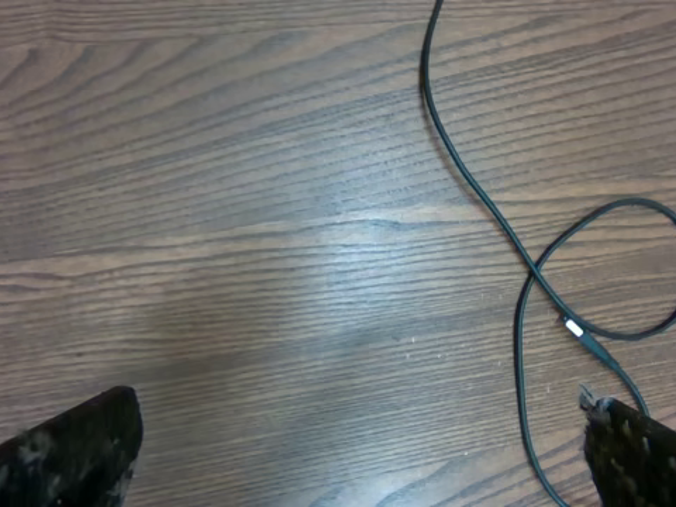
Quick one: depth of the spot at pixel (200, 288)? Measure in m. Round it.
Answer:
0.28
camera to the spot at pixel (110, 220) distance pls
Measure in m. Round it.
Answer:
0.28
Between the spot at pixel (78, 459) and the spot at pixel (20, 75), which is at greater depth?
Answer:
spot at pixel (20, 75)
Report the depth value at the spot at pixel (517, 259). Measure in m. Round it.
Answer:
0.30
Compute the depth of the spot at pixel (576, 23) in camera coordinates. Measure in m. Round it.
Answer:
0.31
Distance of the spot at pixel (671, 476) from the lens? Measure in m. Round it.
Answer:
0.07
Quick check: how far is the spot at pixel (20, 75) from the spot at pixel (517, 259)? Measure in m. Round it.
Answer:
0.32
